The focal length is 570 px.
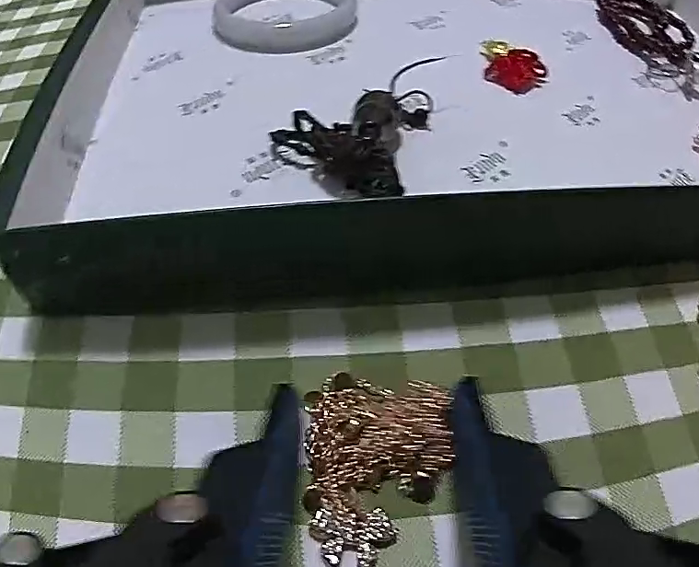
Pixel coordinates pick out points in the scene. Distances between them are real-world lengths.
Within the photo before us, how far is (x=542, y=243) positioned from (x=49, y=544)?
145mm

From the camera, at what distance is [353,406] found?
13.0cm

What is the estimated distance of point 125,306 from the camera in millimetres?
147

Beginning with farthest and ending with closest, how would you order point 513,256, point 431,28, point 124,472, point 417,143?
point 431,28
point 417,143
point 513,256
point 124,472

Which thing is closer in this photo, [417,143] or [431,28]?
[417,143]

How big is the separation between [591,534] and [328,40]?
0.222 meters

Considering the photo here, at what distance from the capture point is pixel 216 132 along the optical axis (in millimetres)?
195

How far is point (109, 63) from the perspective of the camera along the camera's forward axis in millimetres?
213

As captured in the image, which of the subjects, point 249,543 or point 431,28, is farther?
point 431,28

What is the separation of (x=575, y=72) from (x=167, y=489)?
23.1cm

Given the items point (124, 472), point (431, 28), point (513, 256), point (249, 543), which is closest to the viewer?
point (249, 543)

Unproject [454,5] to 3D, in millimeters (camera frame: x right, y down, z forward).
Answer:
(54, -144, 265)

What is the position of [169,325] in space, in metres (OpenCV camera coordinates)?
(-0.048, 0.011, 0.147)

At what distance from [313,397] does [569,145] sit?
0.441 feet

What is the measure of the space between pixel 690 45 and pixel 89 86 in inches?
11.16

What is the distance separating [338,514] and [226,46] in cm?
20.3

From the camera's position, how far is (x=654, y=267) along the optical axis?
0.529 feet

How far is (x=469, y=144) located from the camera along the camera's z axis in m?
0.193

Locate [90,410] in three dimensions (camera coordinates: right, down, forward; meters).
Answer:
(-0.066, 0.033, 0.130)

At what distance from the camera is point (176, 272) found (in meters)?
0.137

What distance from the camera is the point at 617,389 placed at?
0.136 m

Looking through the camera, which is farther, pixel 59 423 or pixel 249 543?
pixel 59 423

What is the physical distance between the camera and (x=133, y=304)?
146mm
